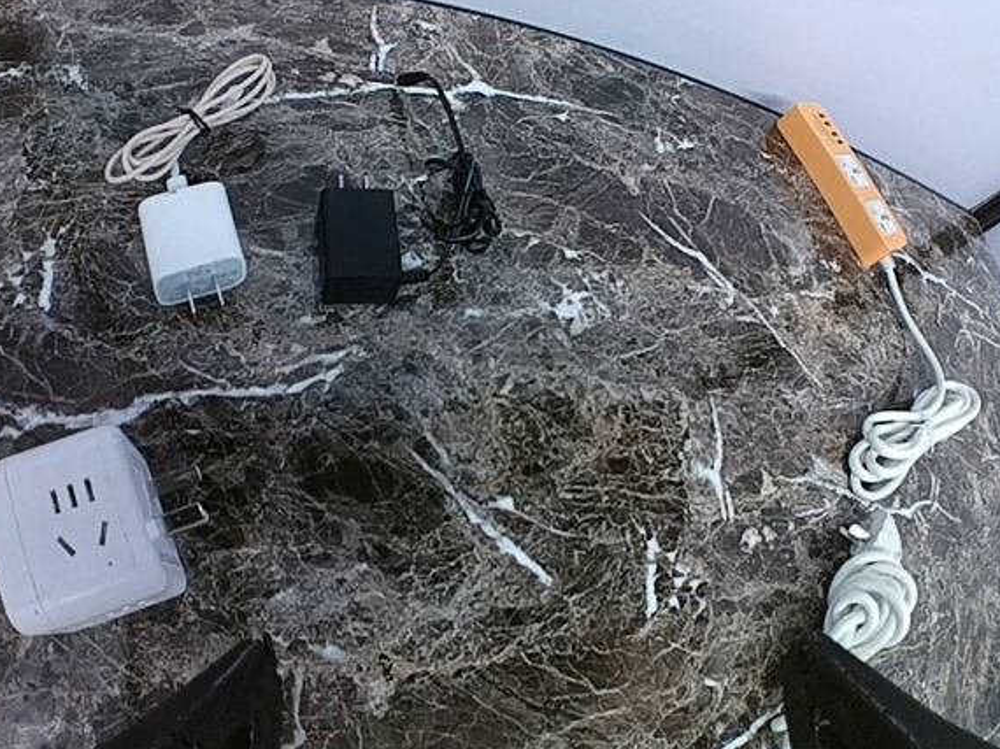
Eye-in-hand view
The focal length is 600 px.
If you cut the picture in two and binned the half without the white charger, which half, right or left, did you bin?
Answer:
Right
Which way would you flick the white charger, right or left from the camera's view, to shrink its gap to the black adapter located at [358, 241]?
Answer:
Right
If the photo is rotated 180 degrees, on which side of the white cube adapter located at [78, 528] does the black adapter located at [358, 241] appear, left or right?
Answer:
Left
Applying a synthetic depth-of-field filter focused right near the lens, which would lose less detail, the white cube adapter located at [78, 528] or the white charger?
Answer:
The white cube adapter
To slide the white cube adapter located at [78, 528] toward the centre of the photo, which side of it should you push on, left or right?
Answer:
Left
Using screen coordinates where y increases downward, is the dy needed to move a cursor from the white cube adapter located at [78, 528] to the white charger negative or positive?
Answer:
Negative
